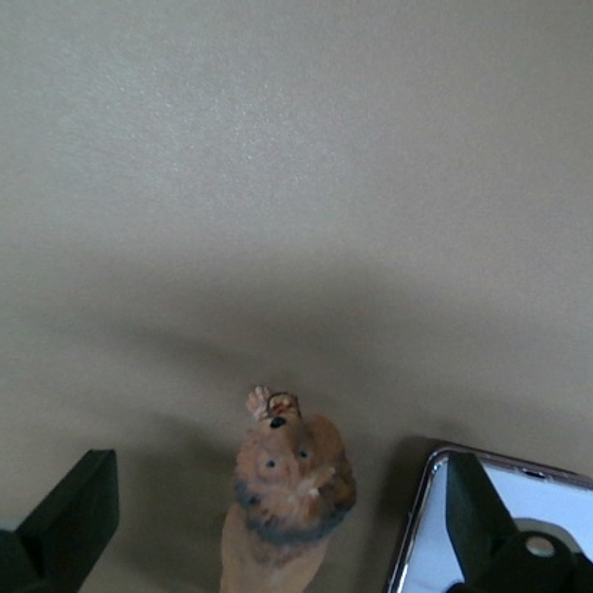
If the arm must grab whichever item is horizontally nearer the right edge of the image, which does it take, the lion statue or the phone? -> the phone
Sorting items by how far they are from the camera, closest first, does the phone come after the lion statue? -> yes
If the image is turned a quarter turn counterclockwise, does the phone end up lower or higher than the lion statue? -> higher
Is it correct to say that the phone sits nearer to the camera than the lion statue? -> no
